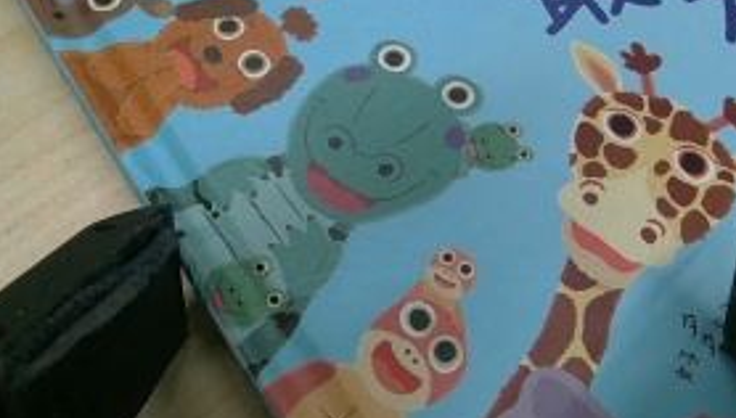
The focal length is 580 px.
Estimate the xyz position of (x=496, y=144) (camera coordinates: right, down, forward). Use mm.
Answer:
(23, -11, 100)

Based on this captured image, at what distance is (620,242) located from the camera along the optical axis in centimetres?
9.4

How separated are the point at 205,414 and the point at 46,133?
0.064 m

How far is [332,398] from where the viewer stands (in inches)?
3.32

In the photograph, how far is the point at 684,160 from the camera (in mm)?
101

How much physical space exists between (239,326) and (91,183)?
0.043 m

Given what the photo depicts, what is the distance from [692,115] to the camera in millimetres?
104

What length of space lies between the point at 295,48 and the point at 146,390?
0.204 feet

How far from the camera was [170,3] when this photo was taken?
108 mm

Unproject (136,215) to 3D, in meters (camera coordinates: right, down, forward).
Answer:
(-0.031, 0.001, 0.080)

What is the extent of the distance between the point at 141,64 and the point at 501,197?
0.219 ft

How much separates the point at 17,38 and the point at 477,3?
9.4 cm

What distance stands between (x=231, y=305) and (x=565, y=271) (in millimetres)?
53

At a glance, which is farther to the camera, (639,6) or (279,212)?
(639,6)

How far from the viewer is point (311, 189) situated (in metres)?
0.096

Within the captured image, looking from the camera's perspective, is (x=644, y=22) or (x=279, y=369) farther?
(x=644, y=22)

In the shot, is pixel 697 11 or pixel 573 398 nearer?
pixel 573 398

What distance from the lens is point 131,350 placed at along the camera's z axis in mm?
72

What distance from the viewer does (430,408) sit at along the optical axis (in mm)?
84

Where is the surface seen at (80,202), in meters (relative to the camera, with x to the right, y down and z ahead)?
(-0.052, -0.001, 0.107)

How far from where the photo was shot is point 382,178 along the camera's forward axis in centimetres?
9.7
